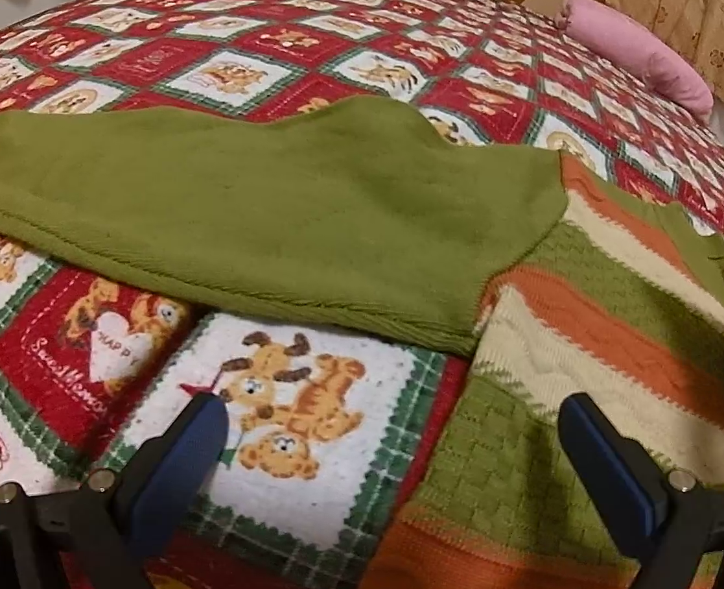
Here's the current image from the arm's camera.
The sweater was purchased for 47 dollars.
Query: Which one is closer to the lens, the point at (579, 218) or the point at (148, 203), in this image?
Result: the point at (148, 203)
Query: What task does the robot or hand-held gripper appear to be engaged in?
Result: It appears to be handling a garment laid out on a bed, possibly in order to fold it.
Query: If I'm looking through this camera, how far away is the bed @ (270, 34)?
Result: 303 mm
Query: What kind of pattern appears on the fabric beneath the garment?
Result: The fabric has a patchwork-style pattern of red and white squares decorated with cartoon animals.
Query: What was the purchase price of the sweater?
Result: The purchase price of the sweater was 47 dollars.
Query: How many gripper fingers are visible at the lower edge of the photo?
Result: Two gripper fingers are visible.
